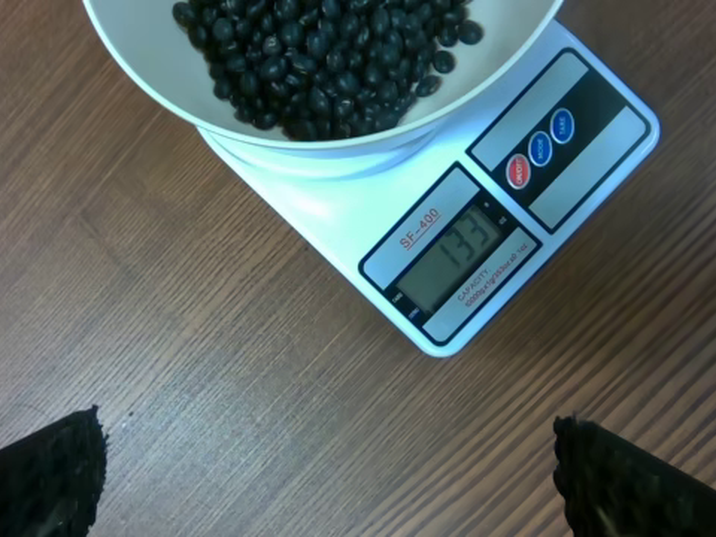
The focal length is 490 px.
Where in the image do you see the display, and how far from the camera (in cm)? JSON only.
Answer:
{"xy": [460, 254], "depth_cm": 22.4}

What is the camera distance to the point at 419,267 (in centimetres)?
22.4

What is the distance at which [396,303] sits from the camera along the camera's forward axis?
0.225 metres

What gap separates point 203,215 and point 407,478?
17.0 centimetres

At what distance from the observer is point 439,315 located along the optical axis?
0.737 ft

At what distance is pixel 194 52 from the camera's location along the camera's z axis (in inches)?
8.12

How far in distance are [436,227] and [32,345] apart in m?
0.224

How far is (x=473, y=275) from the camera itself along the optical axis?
225 millimetres

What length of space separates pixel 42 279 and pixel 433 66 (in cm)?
23.0

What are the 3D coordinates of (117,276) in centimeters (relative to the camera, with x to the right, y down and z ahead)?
(-12.9, 0.4, 25.5)

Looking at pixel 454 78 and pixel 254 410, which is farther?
pixel 254 410

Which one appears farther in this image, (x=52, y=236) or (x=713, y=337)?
(x=52, y=236)

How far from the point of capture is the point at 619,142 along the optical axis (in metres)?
0.224

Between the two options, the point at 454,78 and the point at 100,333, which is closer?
the point at 454,78

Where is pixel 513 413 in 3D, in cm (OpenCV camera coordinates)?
(7.6, 7.1, 23.7)

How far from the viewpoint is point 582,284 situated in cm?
23.9

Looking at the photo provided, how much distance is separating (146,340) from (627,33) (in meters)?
0.291

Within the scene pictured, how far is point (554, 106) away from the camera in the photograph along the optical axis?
0.224 m
